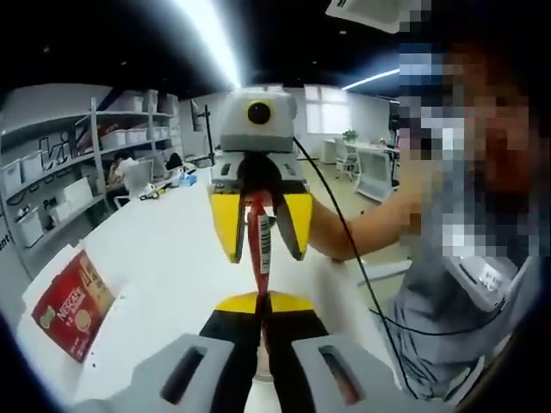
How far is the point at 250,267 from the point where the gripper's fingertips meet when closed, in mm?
353

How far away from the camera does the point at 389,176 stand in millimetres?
1448

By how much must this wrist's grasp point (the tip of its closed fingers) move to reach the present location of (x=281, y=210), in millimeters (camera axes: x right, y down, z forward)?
(12, -48, 40)

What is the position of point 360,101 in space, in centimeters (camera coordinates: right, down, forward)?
(259.9, -309.6, 411.6)

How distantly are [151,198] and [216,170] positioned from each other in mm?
1122

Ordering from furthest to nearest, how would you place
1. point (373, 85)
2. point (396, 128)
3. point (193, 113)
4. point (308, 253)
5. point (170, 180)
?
point (373, 85), point (396, 128), point (193, 113), point (170, 180), point (308, 253)

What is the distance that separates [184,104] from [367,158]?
459.6cm

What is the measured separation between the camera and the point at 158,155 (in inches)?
104.79

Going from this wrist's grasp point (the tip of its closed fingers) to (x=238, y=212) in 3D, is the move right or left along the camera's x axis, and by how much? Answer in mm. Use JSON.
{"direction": "left", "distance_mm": 23}

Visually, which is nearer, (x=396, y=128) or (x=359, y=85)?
(x=396, y=128)

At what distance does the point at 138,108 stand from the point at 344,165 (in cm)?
421.2

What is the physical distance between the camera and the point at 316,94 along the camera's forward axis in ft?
13.69

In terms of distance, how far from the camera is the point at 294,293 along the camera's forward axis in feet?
1.20

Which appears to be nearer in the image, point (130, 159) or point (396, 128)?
point (130, 159)

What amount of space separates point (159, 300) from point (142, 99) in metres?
3.55

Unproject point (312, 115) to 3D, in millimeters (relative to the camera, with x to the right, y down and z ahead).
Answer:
(1159, -2525, 4420)

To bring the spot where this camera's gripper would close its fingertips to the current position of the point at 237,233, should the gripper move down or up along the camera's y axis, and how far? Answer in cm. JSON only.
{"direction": "up", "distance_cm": 3.1}

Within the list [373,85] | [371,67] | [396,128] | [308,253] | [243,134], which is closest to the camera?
[243,134]

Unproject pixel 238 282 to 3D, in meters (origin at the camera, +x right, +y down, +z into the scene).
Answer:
(-0.079, 0.180, 0.408)

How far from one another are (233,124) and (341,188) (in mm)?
3136

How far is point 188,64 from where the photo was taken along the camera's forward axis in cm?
231.3

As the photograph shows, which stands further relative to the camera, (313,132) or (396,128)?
(313,132)

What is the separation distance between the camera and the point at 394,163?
107.37 inches

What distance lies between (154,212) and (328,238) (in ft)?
2.81

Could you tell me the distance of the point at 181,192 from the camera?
1.07 metres

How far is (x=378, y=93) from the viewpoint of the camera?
387.1 centimetres

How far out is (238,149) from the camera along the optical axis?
0.19m
